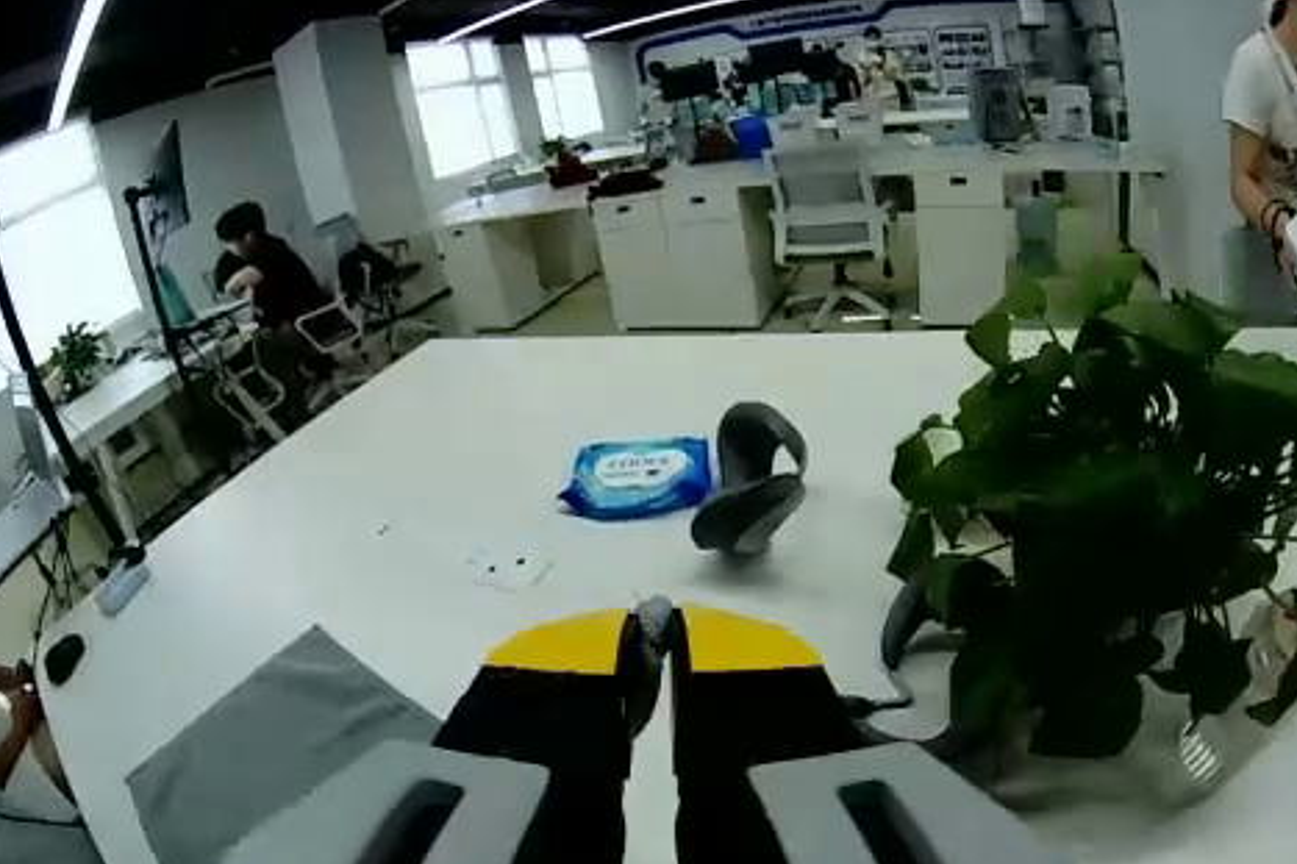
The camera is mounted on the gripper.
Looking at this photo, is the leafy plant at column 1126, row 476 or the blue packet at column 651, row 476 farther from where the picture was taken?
blue packet

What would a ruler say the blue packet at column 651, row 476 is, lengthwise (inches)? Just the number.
6.4

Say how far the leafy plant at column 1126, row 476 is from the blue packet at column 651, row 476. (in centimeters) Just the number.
52.1

